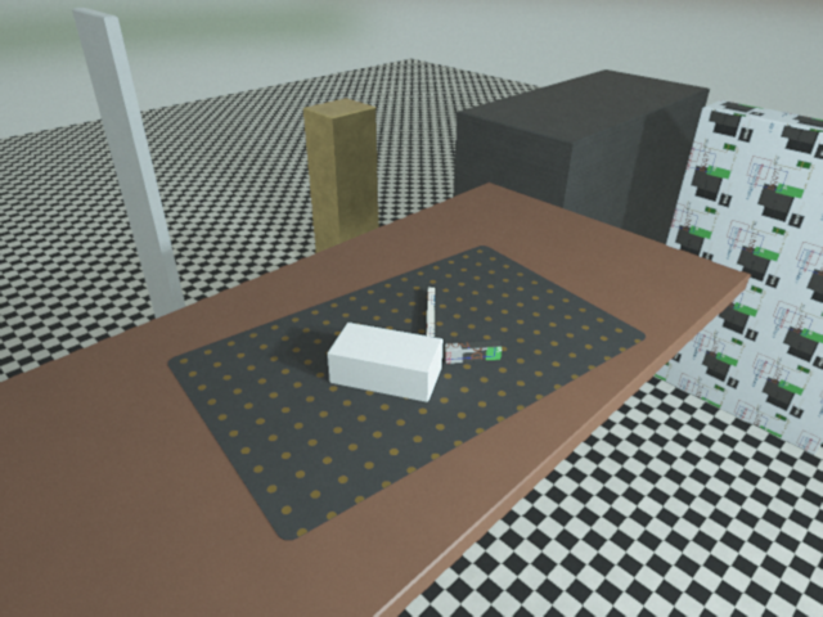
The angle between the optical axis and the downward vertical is 57 degrees.
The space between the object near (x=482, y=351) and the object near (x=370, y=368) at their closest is 11 millimetres.
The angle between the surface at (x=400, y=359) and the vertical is 89 degrees.
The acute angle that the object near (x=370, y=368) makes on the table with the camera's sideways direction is 16 degrees.
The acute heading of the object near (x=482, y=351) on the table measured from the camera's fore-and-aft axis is 83 degrees.
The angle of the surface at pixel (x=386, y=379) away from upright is 0 degrees.
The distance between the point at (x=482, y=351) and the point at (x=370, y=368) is 148 millimetres.
